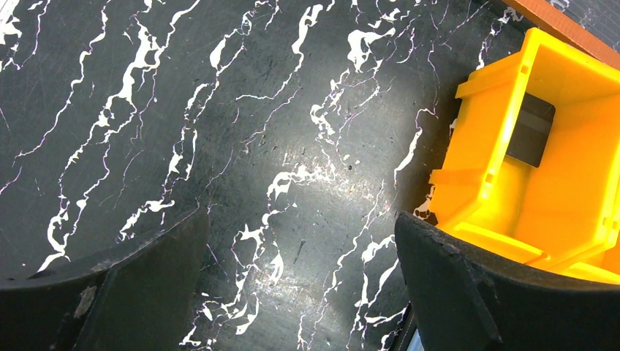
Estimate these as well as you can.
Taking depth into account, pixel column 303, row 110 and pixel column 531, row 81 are 215 mm apart.
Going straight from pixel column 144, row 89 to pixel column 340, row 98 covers 170 mm.
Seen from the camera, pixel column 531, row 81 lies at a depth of 291 mm.
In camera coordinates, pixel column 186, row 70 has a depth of 269 mm.
